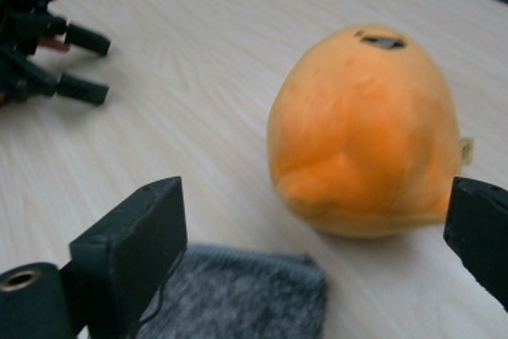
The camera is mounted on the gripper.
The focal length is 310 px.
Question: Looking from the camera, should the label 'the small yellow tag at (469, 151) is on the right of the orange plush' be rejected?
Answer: No

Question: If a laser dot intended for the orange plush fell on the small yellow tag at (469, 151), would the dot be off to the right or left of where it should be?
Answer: Right

